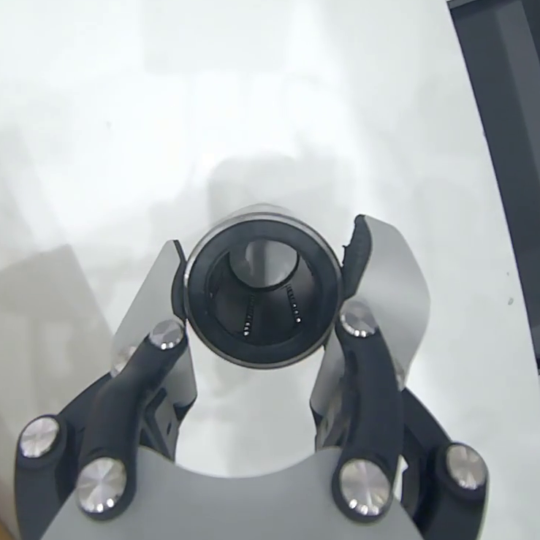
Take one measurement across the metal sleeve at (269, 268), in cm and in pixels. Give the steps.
Actual span ≈ 4.9 cm
Edge pixels: (232, 363), (290, 217)
Span in the image = √((290 − 232)² + (363 − 217)²) = 157 px
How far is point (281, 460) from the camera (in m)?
0.207
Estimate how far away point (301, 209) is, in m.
0.175
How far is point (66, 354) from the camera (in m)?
0.196
